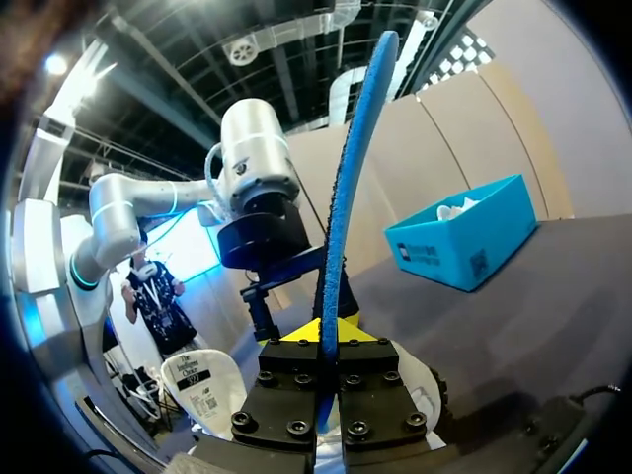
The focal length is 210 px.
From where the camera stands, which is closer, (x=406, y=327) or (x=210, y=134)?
(x=406, y=327)

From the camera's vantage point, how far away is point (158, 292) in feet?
3.771

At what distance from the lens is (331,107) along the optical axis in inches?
210.31

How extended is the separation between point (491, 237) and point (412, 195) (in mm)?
1565

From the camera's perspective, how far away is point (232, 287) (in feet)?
6.005

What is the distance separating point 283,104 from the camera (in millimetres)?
4781

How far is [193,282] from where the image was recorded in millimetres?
1704

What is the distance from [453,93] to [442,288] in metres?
2.072

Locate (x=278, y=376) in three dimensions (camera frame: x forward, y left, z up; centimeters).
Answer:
(6.7, 2.0, -5.2)

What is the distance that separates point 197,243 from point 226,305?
2.231ft

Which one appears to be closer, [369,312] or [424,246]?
[424,246]

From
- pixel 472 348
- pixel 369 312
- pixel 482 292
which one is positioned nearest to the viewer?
pixel 472 348

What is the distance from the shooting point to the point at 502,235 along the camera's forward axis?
31.1 centimetres

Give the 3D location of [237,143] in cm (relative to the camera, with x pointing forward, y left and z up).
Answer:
(23.8, 12.5, 13.4)

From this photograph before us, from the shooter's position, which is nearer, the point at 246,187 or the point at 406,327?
the point at 246,187

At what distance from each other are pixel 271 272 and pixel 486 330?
0.952 feet

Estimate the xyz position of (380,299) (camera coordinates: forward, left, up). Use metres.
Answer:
(0.508, -0.129, -0.146)

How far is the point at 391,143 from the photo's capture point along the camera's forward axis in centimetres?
170.9

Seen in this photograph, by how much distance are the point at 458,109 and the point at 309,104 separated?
4992mm

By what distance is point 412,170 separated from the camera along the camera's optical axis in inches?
67.31

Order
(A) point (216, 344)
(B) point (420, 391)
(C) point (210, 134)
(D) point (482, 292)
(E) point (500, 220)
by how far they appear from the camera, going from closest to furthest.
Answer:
(B) point (420, 391) < (D) point (482, 292) < (E) point (500, 220) < (A) point (216, 344) < (C) point (210, 134)

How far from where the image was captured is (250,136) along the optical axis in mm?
240

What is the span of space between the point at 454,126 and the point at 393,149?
683 millimetres
